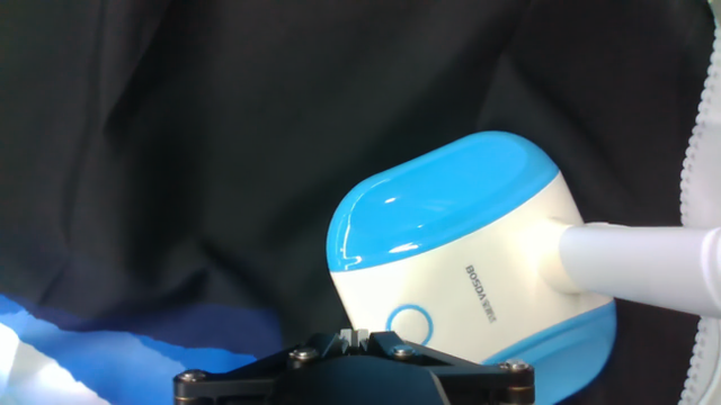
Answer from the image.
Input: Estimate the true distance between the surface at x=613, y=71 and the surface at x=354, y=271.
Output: ~8.7 inches.
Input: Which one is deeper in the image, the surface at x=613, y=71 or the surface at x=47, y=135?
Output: The surface at x=613, y=71.
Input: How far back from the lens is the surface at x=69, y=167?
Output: ~11.2 inches.
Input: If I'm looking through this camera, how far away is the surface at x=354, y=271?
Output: ~11.5 inches.
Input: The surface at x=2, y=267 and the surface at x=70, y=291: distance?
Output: ~1.5 inches.
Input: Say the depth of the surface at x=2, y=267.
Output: ~11.0 inches.
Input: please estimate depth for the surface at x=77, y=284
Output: ~11.1 inches.
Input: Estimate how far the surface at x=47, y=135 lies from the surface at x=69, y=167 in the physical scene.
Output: ~0.9 inches.
